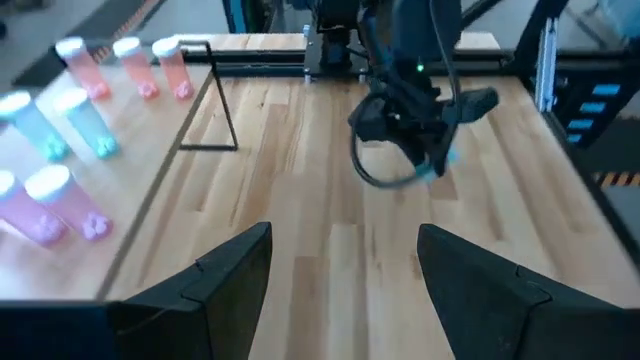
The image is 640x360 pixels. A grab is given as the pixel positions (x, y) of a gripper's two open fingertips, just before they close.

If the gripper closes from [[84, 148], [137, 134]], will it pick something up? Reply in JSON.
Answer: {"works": false, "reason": "misses"}

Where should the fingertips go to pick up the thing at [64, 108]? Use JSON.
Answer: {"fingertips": [[58, 138], [121, 113]]}

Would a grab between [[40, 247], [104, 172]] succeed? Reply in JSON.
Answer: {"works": true}

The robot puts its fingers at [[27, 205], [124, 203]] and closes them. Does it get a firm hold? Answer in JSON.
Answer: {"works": false, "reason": "blocked"}

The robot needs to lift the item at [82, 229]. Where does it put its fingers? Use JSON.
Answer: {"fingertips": [[41, 229], [104, 185]]}

